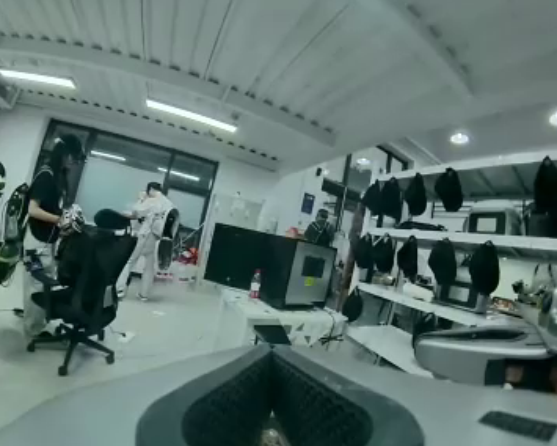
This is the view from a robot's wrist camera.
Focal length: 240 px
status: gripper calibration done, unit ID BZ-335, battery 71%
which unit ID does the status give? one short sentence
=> The unit ID is BZ-335.
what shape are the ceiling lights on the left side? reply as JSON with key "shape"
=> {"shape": "long thin rectangle"}
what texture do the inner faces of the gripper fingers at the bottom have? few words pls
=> dark, bumpy grid-like texture
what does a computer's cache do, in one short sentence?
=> It keeps frequently used data close by so it can be accessed faster.
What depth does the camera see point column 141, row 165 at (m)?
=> 3.9m.
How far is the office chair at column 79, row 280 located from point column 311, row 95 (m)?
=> 2.7m.
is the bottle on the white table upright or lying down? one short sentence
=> The bottle is standing upright.
